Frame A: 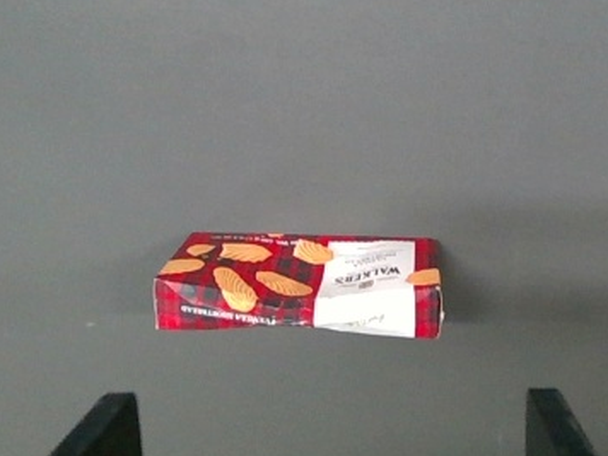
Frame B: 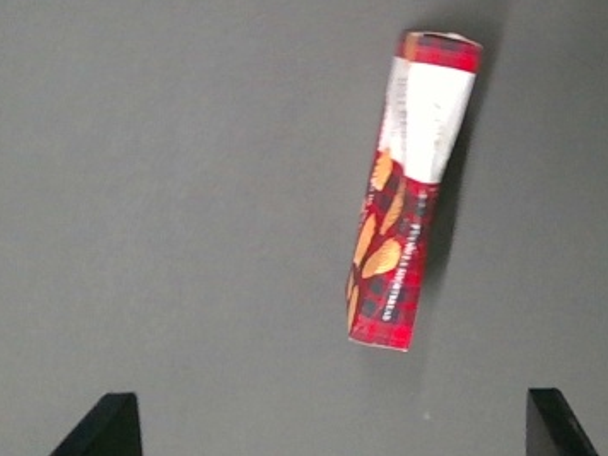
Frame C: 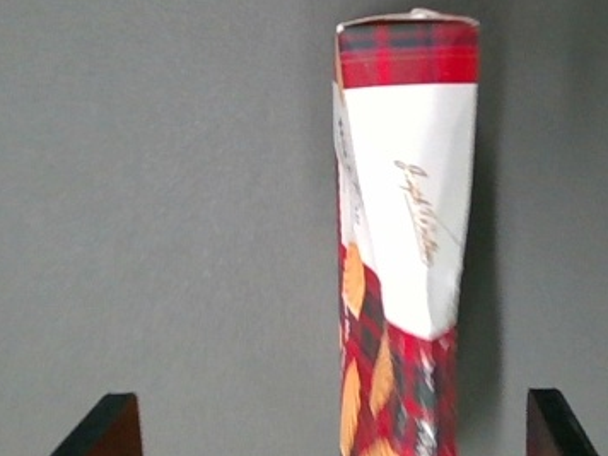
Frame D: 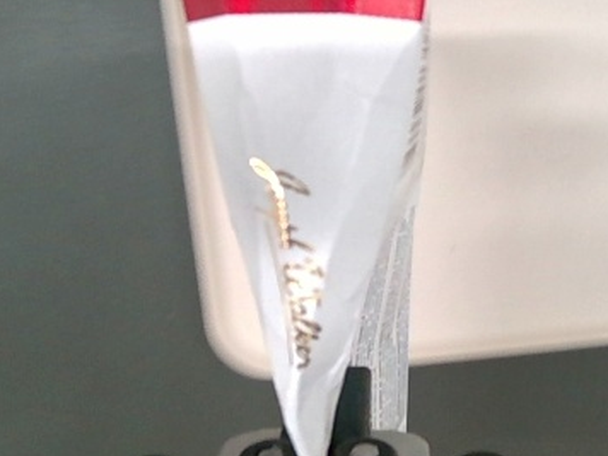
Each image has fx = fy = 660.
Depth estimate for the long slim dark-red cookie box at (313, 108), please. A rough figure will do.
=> 4 in
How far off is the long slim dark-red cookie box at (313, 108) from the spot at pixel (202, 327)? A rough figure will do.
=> 11 in
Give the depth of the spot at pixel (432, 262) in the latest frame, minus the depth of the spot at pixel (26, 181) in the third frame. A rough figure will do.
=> 2 in
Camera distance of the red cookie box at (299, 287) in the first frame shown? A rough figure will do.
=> 20 in
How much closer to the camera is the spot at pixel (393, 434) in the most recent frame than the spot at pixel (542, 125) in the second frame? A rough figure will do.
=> 14 in
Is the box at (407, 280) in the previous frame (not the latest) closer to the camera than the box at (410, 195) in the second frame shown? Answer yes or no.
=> yes
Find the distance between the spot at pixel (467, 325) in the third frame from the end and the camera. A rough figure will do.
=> 22 in
